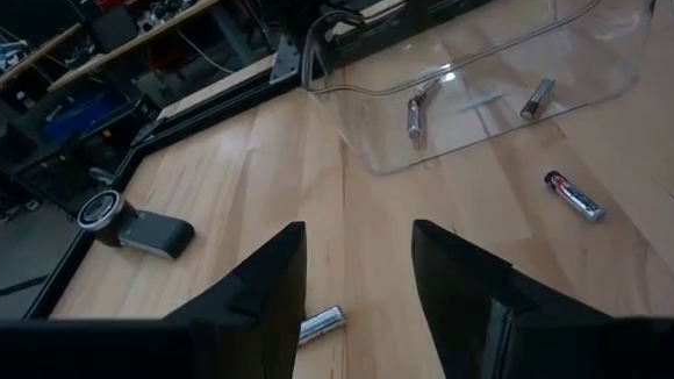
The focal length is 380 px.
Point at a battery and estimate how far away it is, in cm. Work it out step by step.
Location: (557, 181)
Opposite edges: (548, 174), (600, 218)
Size in the image = √((600 - 548)² + (218 - 174)²) = 68 px
True size ≈ 4.2 cm
Distance = focal length × true size / size in the image = 380 × 4.2 / 68 = 23.5 cm
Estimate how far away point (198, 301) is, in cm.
6.3
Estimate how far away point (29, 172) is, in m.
2.546
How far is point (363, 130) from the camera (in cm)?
41.1
